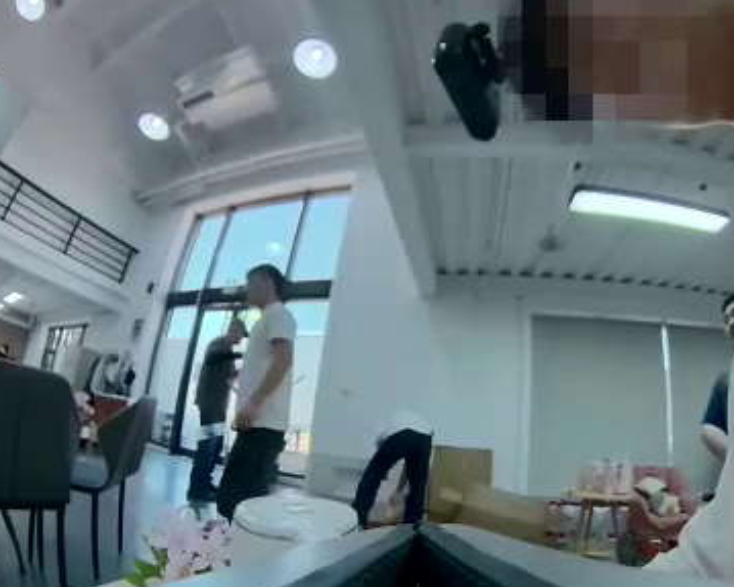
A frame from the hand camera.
**Is the surface at (344, 101) more distant from the camera than 8 m? Return a boolean.**
false

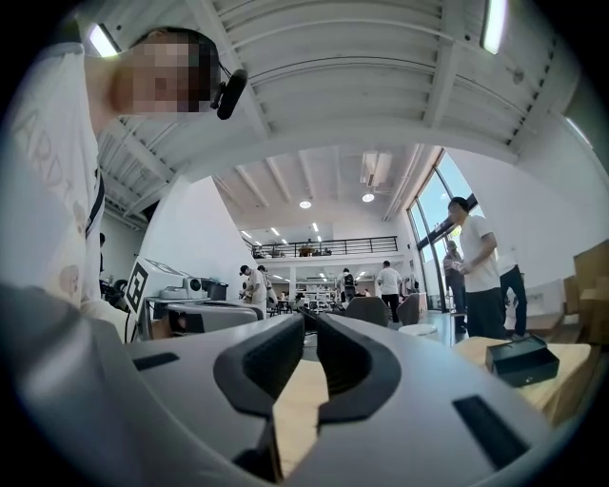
**Is the surface at (279, 224) more distant from the camera than 17 m? Return a boolean.**
false

